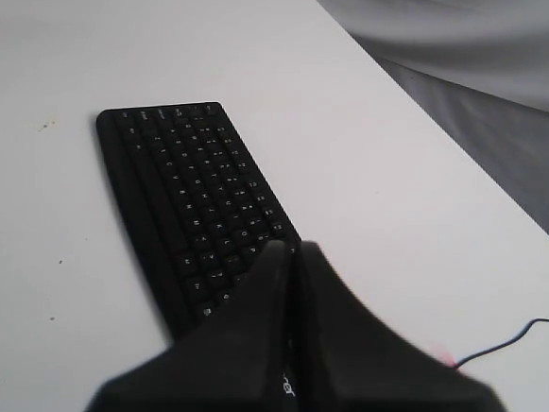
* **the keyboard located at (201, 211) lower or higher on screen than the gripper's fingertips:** Higher.
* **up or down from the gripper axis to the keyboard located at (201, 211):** Down.
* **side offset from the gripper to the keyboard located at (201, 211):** Left: 0.077 m.
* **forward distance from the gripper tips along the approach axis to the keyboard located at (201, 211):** 0.293 m.
